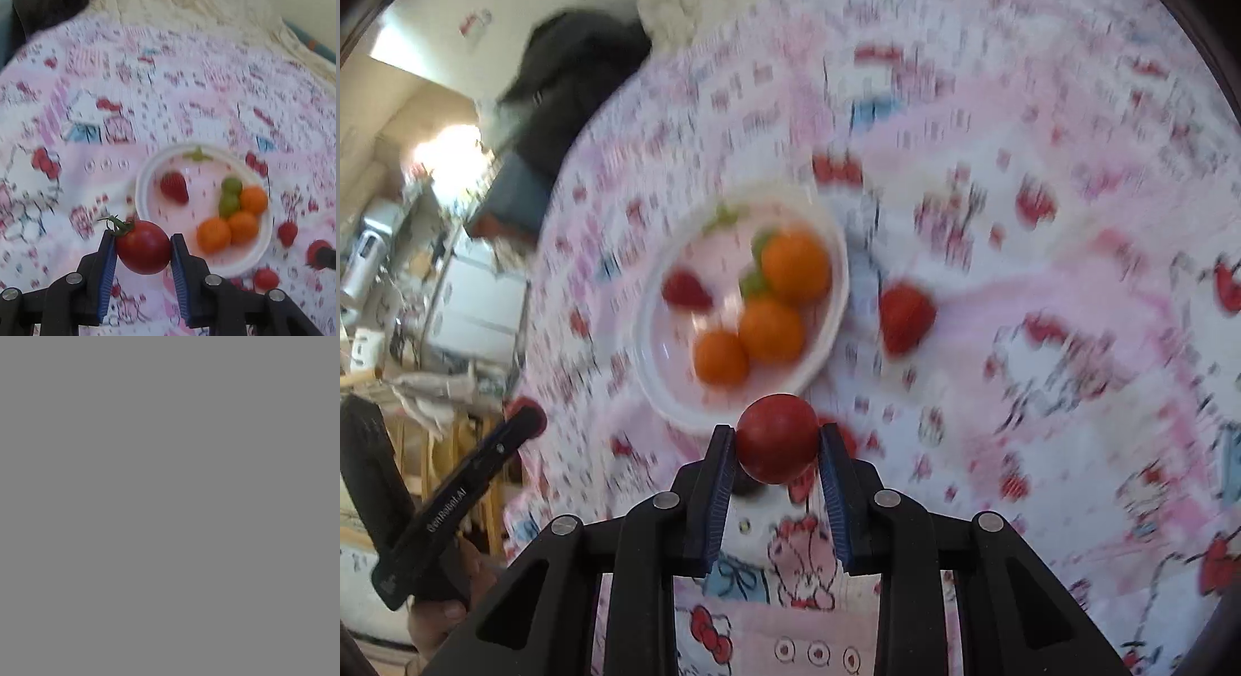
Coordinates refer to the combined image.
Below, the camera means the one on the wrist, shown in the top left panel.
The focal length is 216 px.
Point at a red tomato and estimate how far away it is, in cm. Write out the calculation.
Location: (143, 247)
Edge pixels: (126, 266), (164, 231)
Size in pixels = √((164 − 126)² + (266 − 231)²) = 52 px
Actual size ≈ 2.8 cm
Depth = focal length × actual size / size in pixels = 216 × 2.8 / 52 = 11.6 cm
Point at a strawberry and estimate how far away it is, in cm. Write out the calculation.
Location: (173, 187)
Edge pixels: (166, 172), (182, 205)
Size in pixels = √((182 − 166)² + (205 − 172)²) = 37 px
Actual size ≈ 4.8 cm
Depth = focal length × actual size / size in pixels = 216 × 4.8 / 37 = 28.0 cm
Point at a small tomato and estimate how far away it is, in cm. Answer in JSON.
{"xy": [265, 279], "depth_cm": 21.5}
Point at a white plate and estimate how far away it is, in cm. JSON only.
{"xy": [243, 260], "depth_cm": 23.4}
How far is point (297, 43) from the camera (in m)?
0.761
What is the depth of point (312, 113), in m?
0.473
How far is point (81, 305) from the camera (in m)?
0.068
